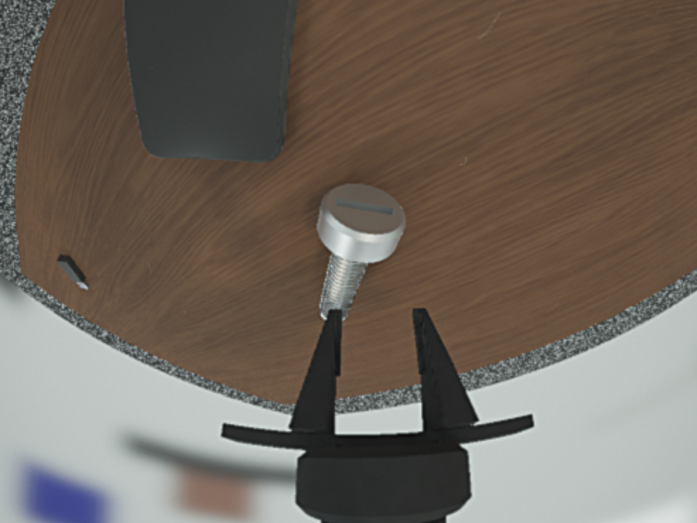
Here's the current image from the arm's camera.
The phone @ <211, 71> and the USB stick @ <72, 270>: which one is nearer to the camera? The phone
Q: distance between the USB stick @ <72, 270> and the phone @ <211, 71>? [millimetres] 238 millimetres
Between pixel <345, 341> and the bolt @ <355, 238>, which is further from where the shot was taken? Pixel <345, 341>
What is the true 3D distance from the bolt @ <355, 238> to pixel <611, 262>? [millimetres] 237 millimetres
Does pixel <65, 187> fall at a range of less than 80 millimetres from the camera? No
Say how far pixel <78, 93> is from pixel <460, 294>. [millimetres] 278 millimetres
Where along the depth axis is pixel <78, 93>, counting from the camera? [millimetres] 81 millimetres
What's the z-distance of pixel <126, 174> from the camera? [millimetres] 123 millimetres
